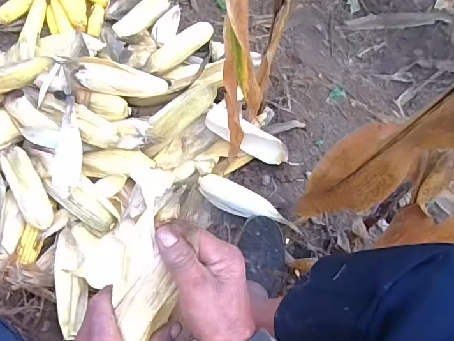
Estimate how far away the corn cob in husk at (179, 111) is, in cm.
89.8
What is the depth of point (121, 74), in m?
0.864
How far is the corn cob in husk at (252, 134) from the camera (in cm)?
90.4
